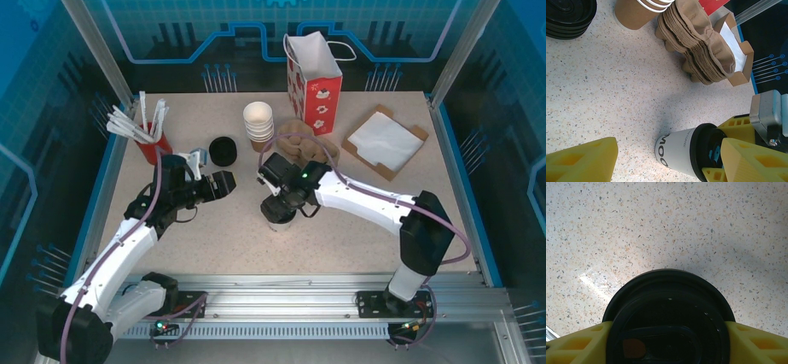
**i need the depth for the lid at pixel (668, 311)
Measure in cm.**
8.0

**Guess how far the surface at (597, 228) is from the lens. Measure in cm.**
20.1

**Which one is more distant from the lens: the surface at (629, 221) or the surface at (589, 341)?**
surface at (629, 221)

